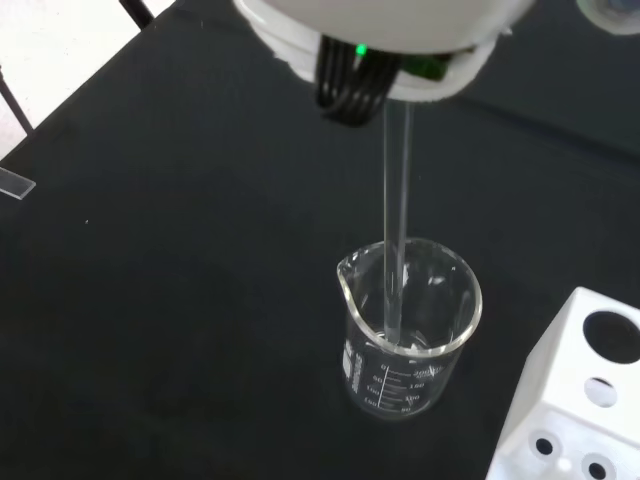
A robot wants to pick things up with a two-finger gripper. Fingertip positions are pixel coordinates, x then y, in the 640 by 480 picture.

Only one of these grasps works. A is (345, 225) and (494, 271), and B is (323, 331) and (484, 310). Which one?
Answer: B

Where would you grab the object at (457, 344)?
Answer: [[319, 297], [483, 342]]

